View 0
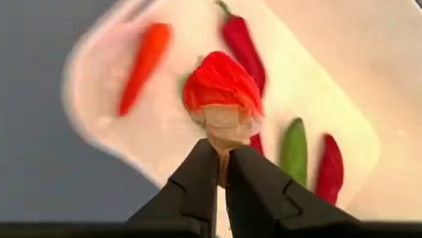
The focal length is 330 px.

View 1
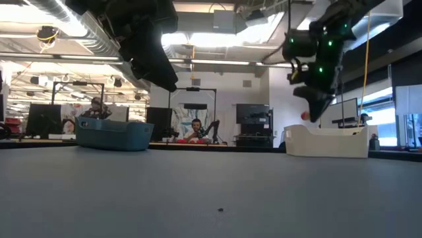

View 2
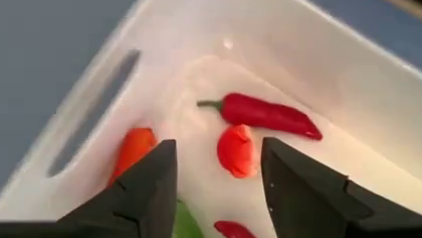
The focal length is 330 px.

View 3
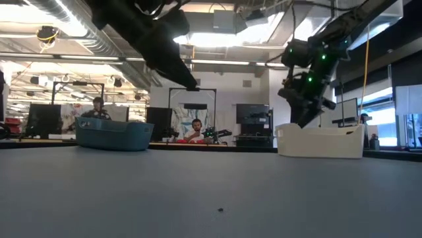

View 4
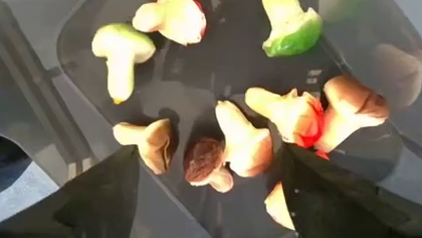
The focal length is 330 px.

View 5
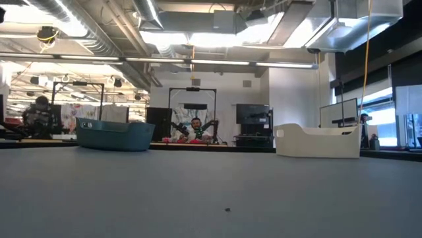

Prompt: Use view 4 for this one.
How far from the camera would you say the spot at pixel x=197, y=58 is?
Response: roughly 178 millimetres

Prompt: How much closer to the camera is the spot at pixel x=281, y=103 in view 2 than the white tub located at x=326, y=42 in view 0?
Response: 34 millimetres

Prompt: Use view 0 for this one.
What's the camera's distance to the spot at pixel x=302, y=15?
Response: roughly 214 millimetres

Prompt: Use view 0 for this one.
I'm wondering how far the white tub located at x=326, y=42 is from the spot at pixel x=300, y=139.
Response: roughly 66 millimetres

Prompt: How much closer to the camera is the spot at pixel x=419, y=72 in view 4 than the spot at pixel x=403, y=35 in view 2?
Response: 27 millimetres

